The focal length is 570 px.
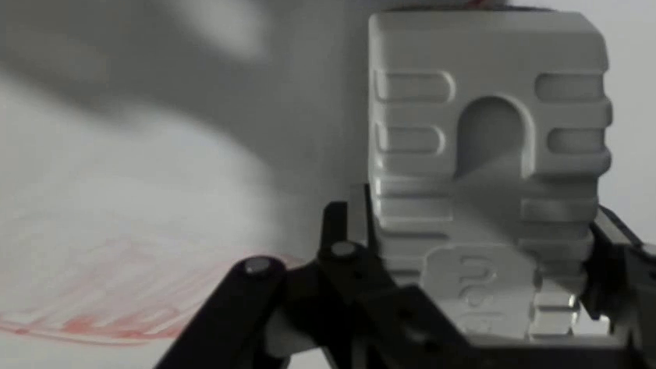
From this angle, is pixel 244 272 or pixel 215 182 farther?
pixel 215 182

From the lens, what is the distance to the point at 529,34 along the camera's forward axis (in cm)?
12.7

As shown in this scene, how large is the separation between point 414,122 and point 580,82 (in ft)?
0.131

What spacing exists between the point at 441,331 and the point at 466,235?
4.8 centimetres

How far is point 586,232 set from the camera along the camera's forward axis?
0.134m

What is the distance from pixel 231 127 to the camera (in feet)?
0.576

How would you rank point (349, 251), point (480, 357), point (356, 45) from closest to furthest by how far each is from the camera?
1. point (480, 357)
2. point (349, 251)
3. point (356, 45)

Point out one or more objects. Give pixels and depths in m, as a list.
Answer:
- grey ridged whiteboard eraser (489,136): 0.132 m

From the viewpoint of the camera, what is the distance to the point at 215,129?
0.176 metres

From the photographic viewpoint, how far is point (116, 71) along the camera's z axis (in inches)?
6.38

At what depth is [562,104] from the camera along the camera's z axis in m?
0.127

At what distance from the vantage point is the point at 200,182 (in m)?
0.185

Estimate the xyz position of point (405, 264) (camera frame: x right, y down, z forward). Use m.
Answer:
(0.019, 0.020, 0.140)

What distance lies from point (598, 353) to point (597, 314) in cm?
4.6

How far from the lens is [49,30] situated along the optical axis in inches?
6.03

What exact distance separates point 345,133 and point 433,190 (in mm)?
53

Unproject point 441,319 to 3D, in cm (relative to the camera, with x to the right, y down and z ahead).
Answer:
(1.9, 2.3, 9.7)

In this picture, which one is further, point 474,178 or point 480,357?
point 474,178
